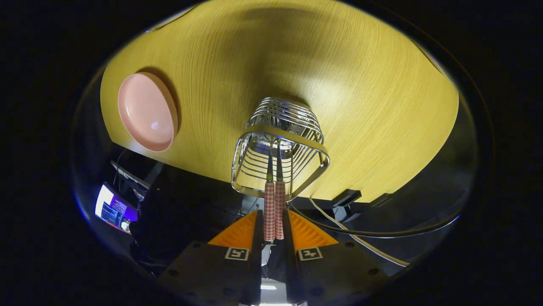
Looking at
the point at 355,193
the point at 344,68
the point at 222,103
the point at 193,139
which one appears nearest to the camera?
the point at 344,68

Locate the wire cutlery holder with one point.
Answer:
(286, 135)

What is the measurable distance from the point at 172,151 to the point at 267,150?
244mm

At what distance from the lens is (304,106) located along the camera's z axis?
0.158 metres

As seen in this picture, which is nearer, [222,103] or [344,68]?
[344,68]

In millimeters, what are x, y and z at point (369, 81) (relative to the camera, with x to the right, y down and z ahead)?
(122, -114, 121)

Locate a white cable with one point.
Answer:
(360, 240)

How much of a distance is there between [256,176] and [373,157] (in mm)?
248

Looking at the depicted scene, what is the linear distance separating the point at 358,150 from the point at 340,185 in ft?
0.402

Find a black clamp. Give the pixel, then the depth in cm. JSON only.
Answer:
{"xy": [345, 204], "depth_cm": 34.0}

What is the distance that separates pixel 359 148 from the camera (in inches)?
8.25

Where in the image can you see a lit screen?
[113, 208]

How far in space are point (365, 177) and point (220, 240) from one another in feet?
1.032

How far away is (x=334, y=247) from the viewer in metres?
0.065

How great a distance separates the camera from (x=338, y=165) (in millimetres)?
249

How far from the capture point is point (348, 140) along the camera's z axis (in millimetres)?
202

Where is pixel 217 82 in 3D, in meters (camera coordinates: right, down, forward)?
(-0.078, -0.119, 0.151)

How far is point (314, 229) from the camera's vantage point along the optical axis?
97 mm

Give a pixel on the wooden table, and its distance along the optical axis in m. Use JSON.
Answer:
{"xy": [360, 94], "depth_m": 0.140}

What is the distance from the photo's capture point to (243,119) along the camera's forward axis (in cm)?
19.7

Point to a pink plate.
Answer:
[146,111]

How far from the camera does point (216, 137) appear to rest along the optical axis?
22.9 centimetres

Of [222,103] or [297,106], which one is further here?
[222,103]
